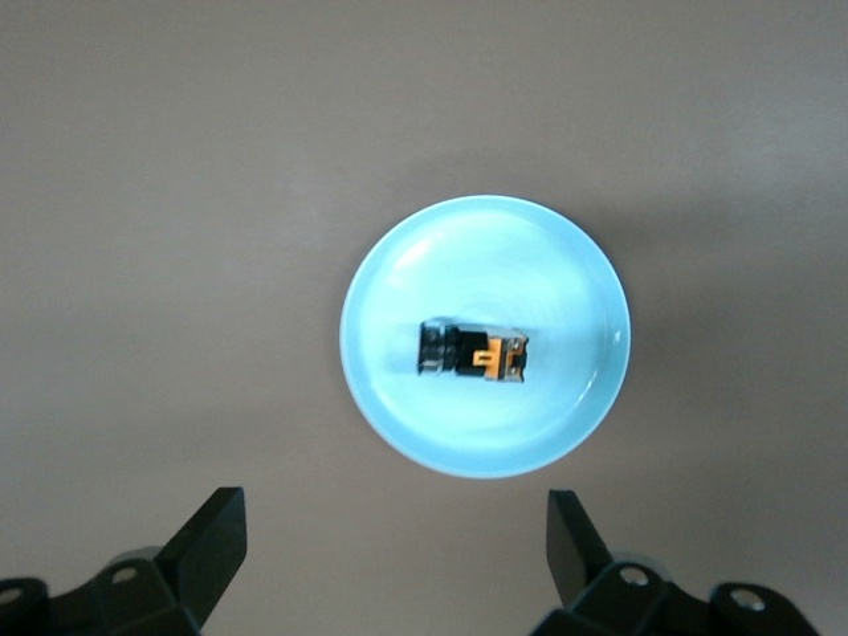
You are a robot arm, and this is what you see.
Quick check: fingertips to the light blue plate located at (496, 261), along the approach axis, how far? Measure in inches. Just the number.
7.0
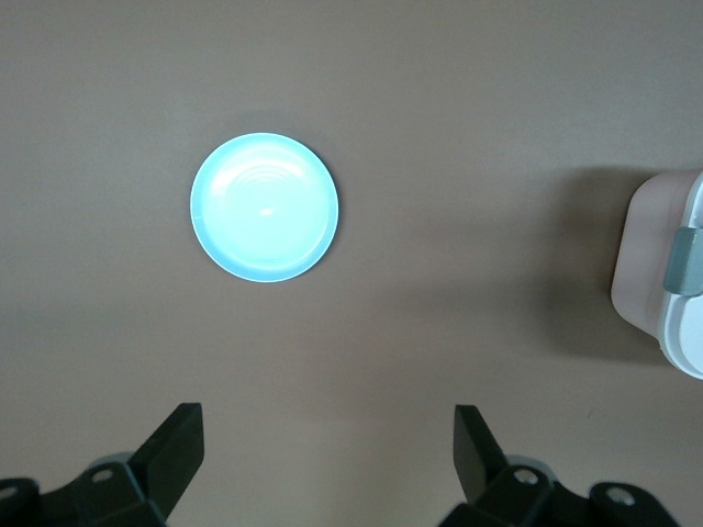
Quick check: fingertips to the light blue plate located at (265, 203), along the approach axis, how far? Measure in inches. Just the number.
15.3
